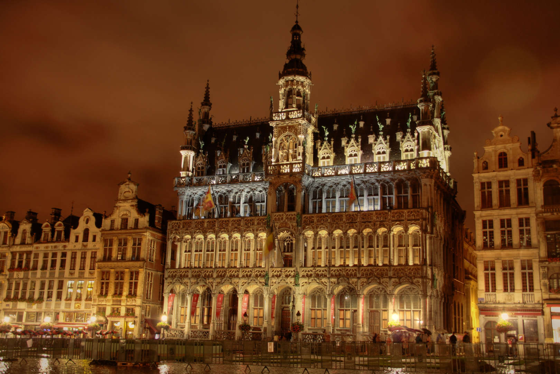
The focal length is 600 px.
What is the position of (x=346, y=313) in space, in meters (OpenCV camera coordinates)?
(5.96, 11.40, 53.69)

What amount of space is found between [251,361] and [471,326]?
39.9m

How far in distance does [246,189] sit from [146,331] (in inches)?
696

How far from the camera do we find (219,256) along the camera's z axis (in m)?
60.1

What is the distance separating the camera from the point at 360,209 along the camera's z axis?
5562 centimetres

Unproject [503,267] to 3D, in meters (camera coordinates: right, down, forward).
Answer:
(18.87, 6.82, 50.38)

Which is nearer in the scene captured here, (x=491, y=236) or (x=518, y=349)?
(x=518, y=349)

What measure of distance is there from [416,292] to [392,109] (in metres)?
19.9

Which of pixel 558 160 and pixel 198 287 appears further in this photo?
pixel 198 287

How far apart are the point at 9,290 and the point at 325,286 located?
125ft

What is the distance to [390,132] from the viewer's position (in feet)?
194

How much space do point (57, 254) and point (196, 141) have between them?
66.5 feet

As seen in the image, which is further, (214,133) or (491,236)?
(214,133)

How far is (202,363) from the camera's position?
3319cm

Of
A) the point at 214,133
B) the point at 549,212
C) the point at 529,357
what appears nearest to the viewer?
the point at 529,357

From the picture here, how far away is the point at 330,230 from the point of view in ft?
180

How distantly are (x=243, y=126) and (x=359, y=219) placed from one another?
70.6ft

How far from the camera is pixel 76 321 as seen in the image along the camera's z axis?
2517 inches

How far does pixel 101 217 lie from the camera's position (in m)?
68.9

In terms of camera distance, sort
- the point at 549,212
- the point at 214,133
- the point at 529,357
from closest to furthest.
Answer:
the point at 529,357 < the point at 549,212 < the point at 214,133

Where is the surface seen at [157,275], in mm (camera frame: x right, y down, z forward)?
(-13234, 9474, 64250)

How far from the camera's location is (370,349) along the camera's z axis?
3200 centimetres

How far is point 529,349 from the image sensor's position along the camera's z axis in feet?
96.9
